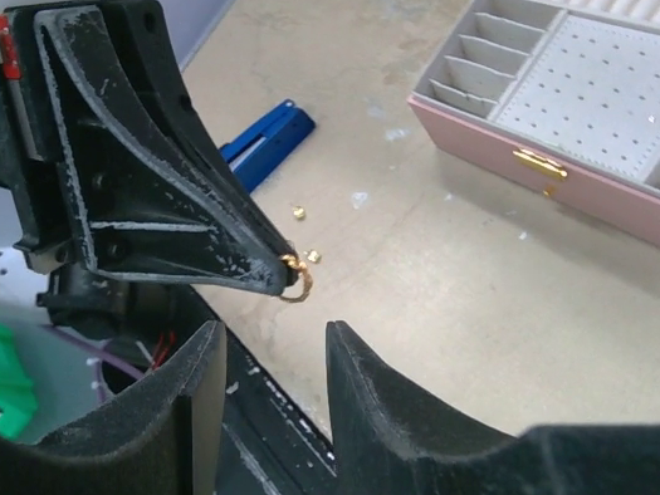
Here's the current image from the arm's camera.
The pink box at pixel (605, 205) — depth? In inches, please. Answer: around 15.3 inches
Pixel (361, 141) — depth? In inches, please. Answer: around 21.3 inches
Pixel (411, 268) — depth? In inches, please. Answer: around 18.8 inches
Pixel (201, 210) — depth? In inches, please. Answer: around 7.9 inches
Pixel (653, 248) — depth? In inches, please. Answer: around 15.8 inches
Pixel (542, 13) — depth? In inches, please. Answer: around 16.4 inches
